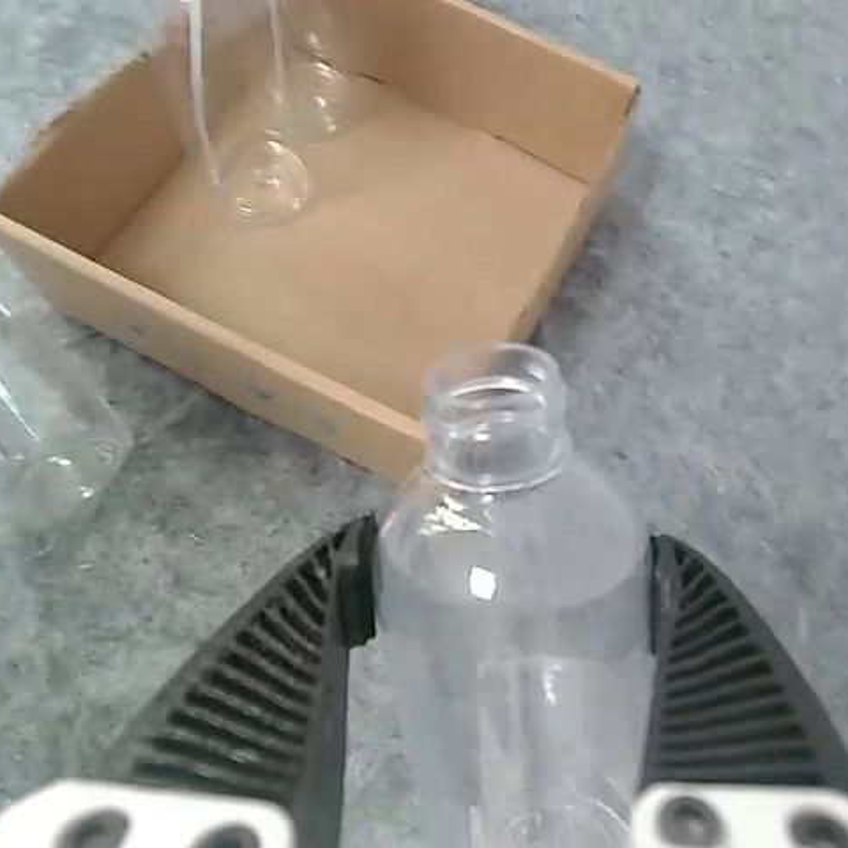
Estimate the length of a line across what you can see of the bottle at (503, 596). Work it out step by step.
Real size ≈ 4.4 cm
Edge pixels: (377, 599), (649, 594)
Size in pixels = √((649 − 377)² + (599 − 594)²) = 272 px
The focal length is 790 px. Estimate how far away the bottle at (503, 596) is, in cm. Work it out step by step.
Depth = focal length × real size / size in pixels = 790 × 4.4 / 272 = 12.8 cm
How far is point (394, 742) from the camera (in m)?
0.239
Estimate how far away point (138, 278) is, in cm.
29.3
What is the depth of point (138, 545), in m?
0.253
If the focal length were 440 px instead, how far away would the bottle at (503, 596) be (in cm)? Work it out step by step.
Depth = focal length × real size / size in pixels = 440 × 4.4 / 272 = 7.1 cm
